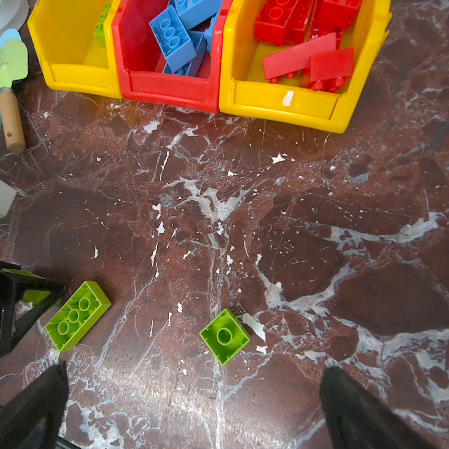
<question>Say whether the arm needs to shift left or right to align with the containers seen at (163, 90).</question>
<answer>left</answer>
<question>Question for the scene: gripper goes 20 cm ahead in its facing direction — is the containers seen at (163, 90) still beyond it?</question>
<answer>yes</answer>
